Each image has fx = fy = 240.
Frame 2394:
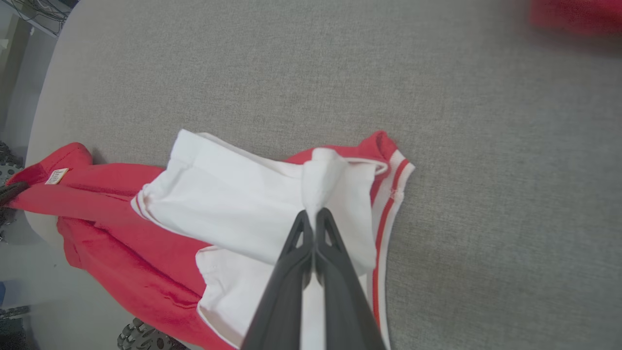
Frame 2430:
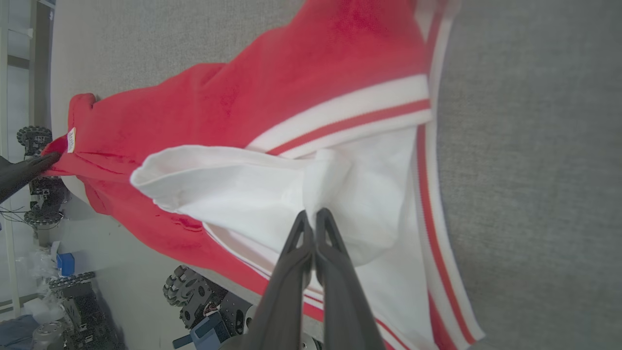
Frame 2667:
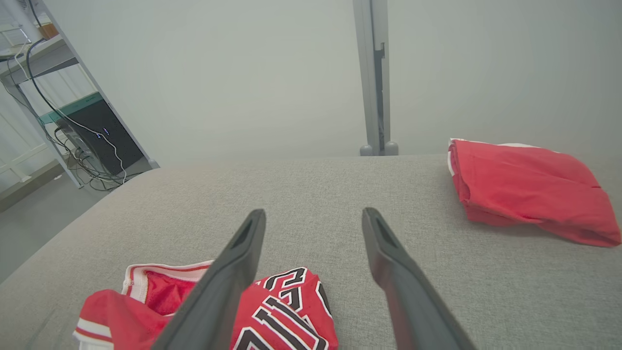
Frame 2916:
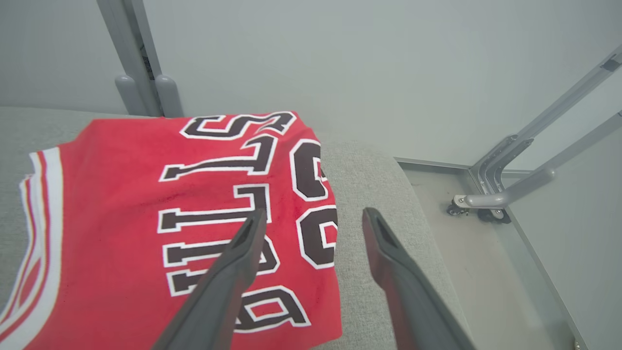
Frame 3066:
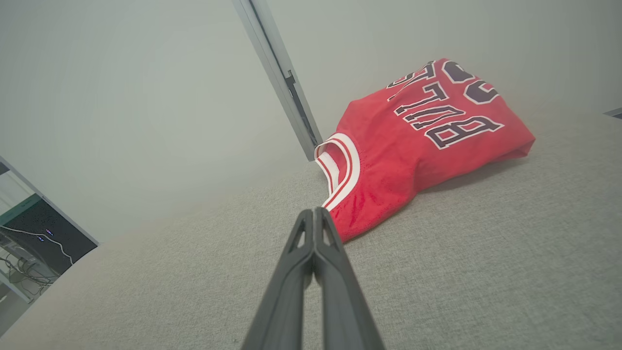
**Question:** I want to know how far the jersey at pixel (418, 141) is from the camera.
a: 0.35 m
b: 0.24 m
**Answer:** b

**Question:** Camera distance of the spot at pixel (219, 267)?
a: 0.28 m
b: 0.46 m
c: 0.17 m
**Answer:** a

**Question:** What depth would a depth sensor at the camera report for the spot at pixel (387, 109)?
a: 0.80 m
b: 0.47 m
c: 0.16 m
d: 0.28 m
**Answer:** d

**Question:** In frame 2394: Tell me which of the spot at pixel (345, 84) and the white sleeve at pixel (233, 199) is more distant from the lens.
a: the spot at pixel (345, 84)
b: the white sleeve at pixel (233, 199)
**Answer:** a

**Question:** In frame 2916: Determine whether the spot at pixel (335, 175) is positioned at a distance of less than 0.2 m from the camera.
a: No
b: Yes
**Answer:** a

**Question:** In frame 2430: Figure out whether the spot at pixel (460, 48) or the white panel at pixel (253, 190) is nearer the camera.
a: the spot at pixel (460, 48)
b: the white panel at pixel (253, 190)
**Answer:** a

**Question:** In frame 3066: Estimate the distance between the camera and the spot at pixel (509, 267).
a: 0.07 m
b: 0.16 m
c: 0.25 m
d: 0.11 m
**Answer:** b

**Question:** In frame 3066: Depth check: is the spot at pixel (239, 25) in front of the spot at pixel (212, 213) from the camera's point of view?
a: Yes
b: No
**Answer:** b

